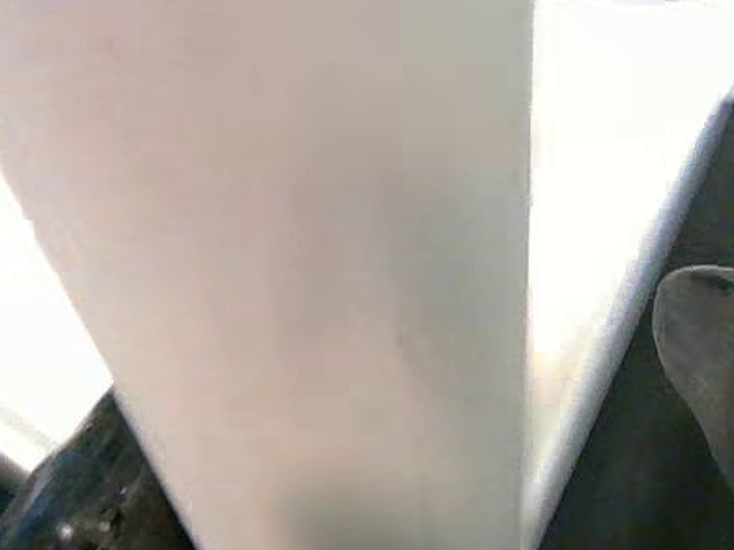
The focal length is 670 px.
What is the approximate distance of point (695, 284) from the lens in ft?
0.294

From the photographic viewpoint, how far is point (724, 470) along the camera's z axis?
0.083m

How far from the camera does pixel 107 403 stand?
0.239 ft

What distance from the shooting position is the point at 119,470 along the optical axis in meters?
0.067

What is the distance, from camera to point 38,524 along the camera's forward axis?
61 mm

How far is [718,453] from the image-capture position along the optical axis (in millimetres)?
84

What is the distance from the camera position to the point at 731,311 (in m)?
0.081
